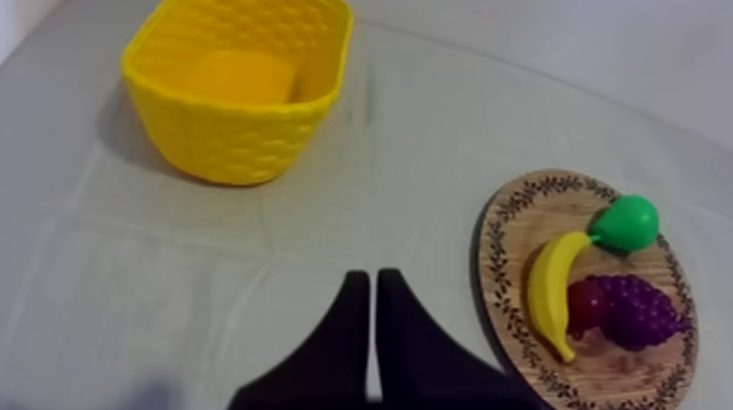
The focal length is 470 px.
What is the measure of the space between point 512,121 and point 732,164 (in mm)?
599

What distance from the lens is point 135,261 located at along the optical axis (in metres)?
0.367

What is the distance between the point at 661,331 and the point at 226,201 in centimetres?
46.1

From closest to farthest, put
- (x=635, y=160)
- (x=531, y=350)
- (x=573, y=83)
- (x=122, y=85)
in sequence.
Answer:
(x=531, y=350) < (x=122, y=85) < (x=635, y=160) < (x=573, y=83)

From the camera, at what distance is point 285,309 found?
38.0cm

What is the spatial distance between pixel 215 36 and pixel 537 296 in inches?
17.68

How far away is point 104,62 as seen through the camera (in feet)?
1.596

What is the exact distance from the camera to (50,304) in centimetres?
32.0

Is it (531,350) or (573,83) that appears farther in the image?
(573,83)

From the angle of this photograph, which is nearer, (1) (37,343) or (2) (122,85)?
(1) (37,343)

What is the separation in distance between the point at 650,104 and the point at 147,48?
819 millimetres

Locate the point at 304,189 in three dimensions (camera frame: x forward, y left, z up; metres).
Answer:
(0.456, 0.061, 0.015)

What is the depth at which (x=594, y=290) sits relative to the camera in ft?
1.368

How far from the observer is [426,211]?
1.570 ft

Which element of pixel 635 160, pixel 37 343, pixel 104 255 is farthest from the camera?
pixel 635 160

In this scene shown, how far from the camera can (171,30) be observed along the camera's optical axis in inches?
16.76

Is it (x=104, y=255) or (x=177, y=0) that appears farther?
(x=177, y=0)

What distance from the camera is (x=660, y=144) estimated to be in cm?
70.9

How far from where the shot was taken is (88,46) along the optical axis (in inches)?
19.54

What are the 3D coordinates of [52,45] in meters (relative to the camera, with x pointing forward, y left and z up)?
(0.483, 0.411, 0.209)

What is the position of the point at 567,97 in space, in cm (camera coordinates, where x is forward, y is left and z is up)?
(69.7, -32.7, 17.6)

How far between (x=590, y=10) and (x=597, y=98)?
169 millimetres

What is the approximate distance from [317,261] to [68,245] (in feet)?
0.759
